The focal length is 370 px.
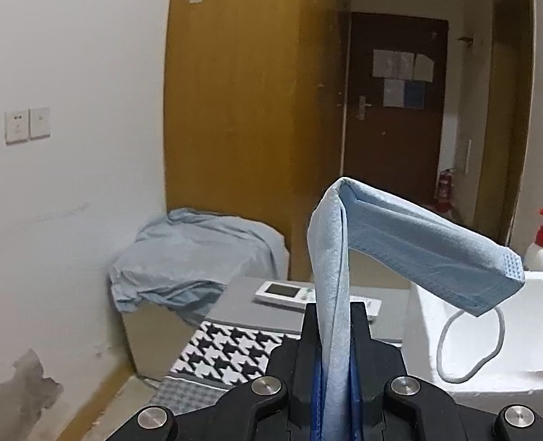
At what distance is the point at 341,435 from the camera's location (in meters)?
0.08

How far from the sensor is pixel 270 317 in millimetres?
533

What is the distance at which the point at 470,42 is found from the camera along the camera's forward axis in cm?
284.9

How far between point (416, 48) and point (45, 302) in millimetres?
3814

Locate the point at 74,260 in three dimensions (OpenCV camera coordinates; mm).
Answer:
(-655, 129, 1088)

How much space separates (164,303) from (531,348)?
42.09 inches

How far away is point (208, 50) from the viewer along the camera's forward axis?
140.9 centimetres

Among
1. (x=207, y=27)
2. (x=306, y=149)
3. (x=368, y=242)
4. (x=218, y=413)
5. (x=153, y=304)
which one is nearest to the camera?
(x=218, y=413)

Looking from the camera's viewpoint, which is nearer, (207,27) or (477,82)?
(207,27)

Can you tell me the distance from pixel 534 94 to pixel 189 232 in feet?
6.49

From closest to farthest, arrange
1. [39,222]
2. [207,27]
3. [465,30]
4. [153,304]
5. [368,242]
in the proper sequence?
[368,242]
[39,222]
[153,304]
[207,27]
[465,30]

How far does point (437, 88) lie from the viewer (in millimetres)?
3406

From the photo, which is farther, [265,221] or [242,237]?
[265,221]

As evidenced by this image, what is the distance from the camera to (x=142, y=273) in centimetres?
119.9

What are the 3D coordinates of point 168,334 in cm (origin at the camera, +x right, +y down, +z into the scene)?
(-36.9, 39.1, 121.3)

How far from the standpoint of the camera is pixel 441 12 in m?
3.13

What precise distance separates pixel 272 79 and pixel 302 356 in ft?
4.65

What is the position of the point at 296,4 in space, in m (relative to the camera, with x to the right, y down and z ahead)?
(0.066, -0.840, 1.265)

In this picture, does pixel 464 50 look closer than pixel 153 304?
No

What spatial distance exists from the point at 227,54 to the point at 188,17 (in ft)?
0.88

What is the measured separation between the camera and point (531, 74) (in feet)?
5.40

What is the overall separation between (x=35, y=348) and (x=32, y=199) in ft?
1.42

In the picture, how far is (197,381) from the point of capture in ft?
1.31
